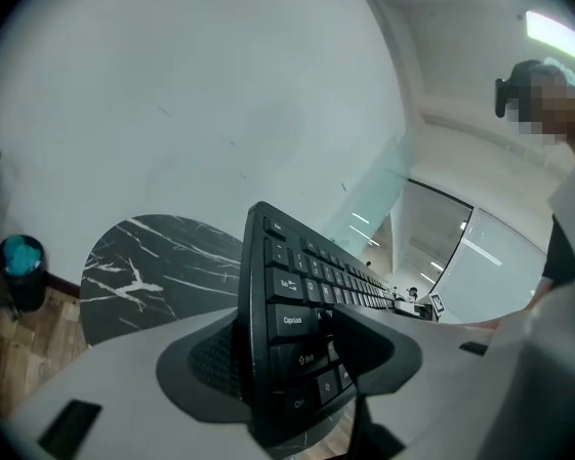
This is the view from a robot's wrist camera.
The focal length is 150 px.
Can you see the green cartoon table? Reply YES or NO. NO
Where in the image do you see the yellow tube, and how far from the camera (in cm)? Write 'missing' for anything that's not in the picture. missing
